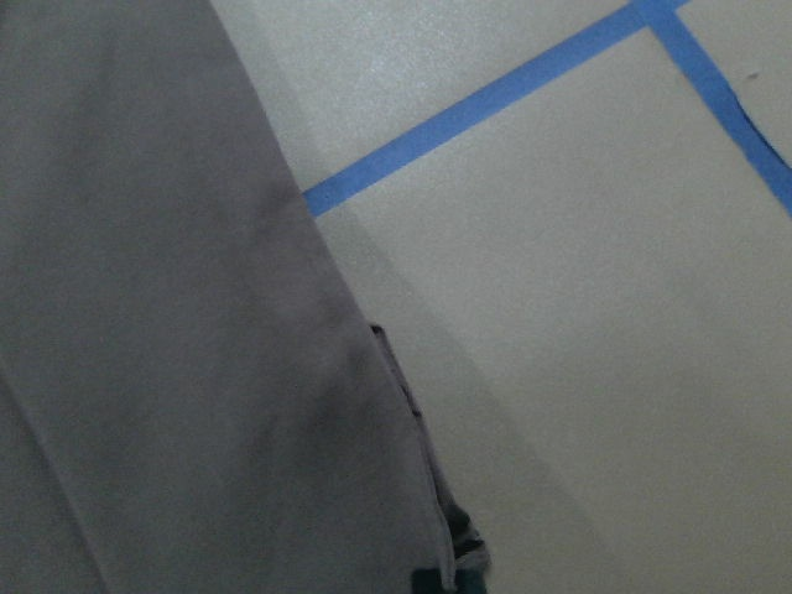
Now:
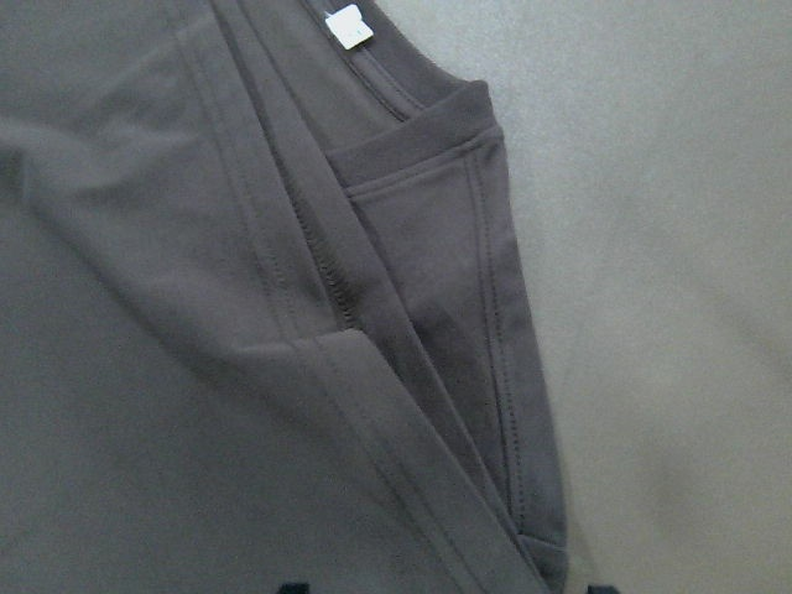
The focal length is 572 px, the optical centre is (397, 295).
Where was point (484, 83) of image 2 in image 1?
out of view
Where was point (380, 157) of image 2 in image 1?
out of view
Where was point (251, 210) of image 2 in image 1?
out of view
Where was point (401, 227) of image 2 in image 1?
out of view
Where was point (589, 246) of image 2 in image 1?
out of view
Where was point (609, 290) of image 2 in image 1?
out of view
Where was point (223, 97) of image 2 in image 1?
out of view
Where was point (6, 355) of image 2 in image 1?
out of view
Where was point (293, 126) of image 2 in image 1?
out of view
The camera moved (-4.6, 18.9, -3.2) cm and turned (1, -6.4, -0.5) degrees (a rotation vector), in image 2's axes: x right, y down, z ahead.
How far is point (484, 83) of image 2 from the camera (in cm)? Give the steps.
Match in image 1: out of view, so can't triangulate
Depth ~ 20.3 cm
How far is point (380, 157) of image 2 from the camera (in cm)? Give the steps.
Match in image 1: out of view, so can't triangulate
Depth ~ 20.8 cm
